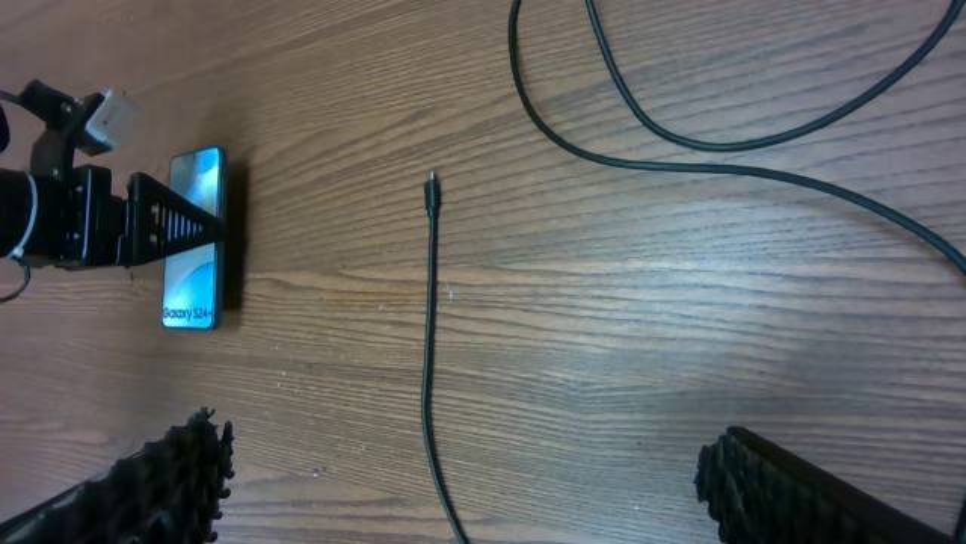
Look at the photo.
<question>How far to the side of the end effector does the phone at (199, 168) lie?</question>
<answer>The horizontal offset in the image from the tool tip to the phone at (199, 168) is 24.6 centimetres to the left.</answer>
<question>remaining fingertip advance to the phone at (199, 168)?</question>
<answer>Only counting the approach direction, the phone at (199, 168) is forward of the fingertip plane by 35.0 centimetres.</answer>
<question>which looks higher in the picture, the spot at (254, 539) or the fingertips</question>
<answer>The fingertips are higher in the picture.</answer>
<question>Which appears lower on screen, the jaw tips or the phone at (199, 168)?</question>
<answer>In the image, the jaw tips appear lower than the phone at (199, 168).</answer>
